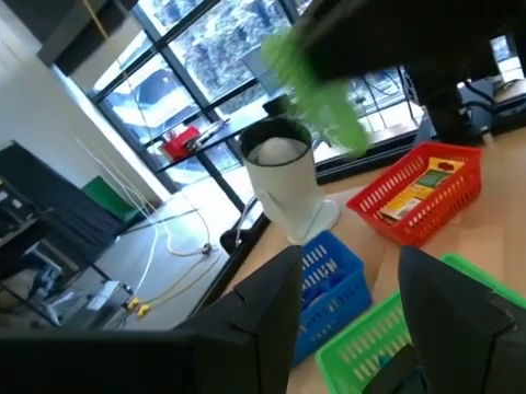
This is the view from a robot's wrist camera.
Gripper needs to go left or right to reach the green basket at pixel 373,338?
Right
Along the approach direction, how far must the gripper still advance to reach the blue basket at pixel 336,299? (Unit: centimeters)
22 cm
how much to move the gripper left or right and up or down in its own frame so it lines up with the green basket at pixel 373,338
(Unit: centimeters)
Right 4 cm, then down 16 cm
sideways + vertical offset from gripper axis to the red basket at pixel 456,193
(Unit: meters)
Right 0.16 m, then down 0.08 m
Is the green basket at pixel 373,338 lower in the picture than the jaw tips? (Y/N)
Y
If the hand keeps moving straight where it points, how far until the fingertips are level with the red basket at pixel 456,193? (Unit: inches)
12 in
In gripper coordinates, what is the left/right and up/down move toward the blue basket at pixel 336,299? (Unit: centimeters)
Right 1 cm, then down 17 cm
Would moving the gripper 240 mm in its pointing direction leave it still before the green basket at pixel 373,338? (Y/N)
N
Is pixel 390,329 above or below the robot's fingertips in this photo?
Below
